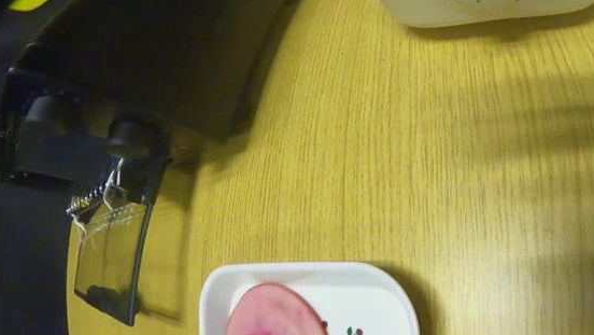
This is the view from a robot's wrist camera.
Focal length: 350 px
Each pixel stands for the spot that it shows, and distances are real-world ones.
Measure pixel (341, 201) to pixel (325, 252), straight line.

~3.1 cm

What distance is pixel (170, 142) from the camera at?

Pixel (170, 142) sits about 26.6 cm away.

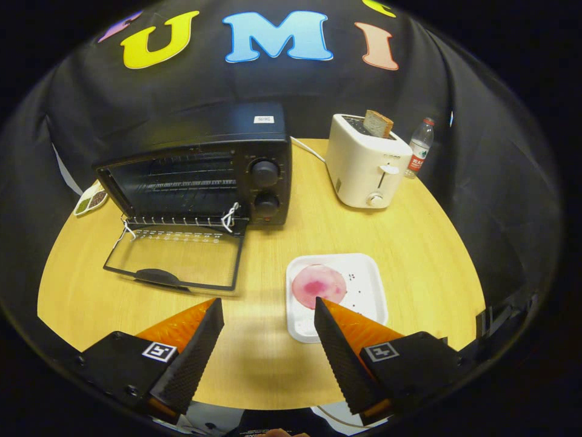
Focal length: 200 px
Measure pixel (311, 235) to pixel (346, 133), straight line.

~24.2 cm

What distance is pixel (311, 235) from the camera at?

Pixel (311, 235) sits about 36.0 cm away.

